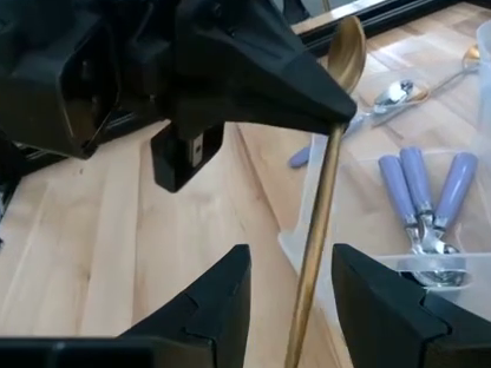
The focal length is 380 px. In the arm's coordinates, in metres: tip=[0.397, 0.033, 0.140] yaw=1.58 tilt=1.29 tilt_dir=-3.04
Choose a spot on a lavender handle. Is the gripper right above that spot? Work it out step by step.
Lavender handle: at (395, 184)
Going straight down, the gripper lands: below the picture
Gap right in the picture ≈ 0.065 m
Gap up in the picture ≈ 0.178 m
Picture right, in the arm's axes = (cos(yaw), sin(yaw)) = (cos(1.58), sin(1.58)) = (-0.009, 1.000)
Picture up, in the arm's axes = (-sin(yaw), cos(yaw)) = (-1.000, -0.009)
Move = gap right * picture right + gap up * picture up = 0.065 * (-0.009, 1.000) + 0.178 * (-1.000, -0.009) = (-0.179, 0.063) m
New position = tip + move = (0.397, 0.033) + (-0.179, 0.063) = (0.218, 0.096) m
Distance to move = sqrt((-0.179)^2 + 0.063^2) = 0.190 m
Lined up (within 0.02 m)? 0.190 >= 0.02, so no
